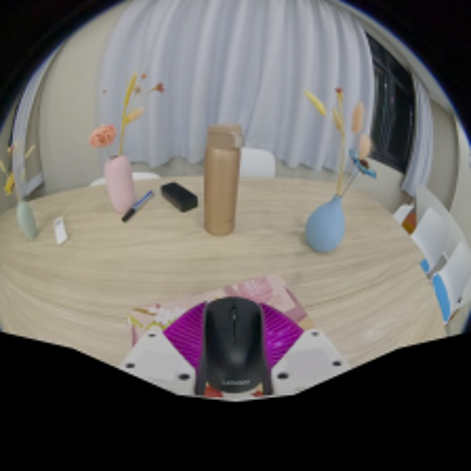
The small dark mouse is the goal; which way does the tan bottle move relative to the camera: farther or closer? -> Closer
To reach the small dark mouse, which vertical direction in the picture must the tan bottle travel? -> Down
In the robot's view, is the tan bottle wider than 4.8 inches? -> No
